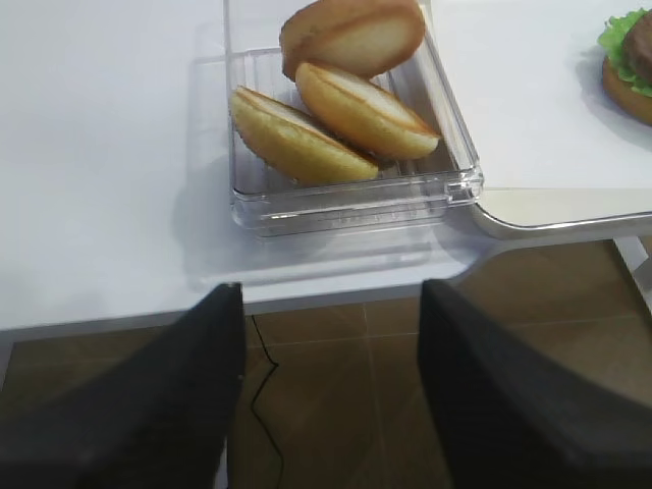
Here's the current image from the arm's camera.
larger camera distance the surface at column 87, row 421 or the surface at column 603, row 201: The surface at column 603, row 201
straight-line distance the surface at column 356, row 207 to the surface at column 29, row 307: 20 centimetres
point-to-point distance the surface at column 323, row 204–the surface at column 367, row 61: 10 centimetres
